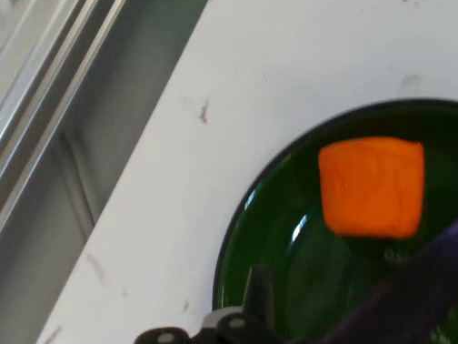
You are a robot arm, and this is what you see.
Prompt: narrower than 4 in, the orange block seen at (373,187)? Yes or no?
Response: Yes.

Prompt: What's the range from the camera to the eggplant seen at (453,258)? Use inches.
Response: The camera is 11.3 in from the eggplant seen at (453,258).

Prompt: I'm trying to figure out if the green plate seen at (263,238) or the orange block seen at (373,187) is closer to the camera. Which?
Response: The orange block is nearer the lens.

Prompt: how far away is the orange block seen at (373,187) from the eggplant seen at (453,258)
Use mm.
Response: Looks like 56 mm.

